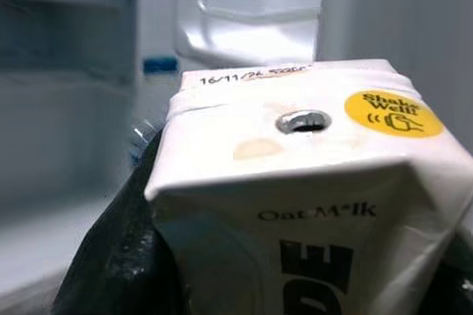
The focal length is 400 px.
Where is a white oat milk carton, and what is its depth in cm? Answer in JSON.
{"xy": [283, 270], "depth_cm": 6.0}
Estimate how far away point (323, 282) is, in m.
0.06
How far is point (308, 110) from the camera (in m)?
0.06
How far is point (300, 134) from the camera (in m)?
0.06
